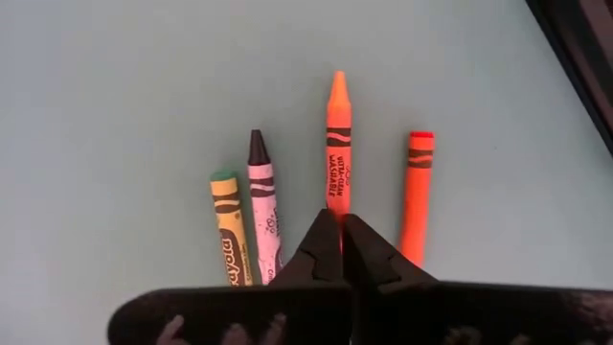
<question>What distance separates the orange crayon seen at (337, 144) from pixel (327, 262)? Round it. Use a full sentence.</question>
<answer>A string stretched from the orange crayon seen at (337, 144) to pixel (327, 262) would measure 4 cm.</answer>
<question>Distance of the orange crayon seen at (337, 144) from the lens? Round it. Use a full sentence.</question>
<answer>Along the camera's viewing axis, the orange crayon seen at (337, 144) is 9 cm out.</answer>
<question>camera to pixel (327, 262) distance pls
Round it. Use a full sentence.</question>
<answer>The distance between the lens and pixel (327, 262) is 7 cm.</answer>
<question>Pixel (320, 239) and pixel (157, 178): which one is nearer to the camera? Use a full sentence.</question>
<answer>Checking pixel (320, 239) against pixel (157, 178), the one with less depth is pixel (320, 239).</answer>
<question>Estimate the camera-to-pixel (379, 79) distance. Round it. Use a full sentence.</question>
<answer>The distance between the lens and pixel (379, 79) is 10 cm.</answer>
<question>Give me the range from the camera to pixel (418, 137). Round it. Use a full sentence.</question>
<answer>Pixel (418, 137) sits 10 cm from the camera.</answer>
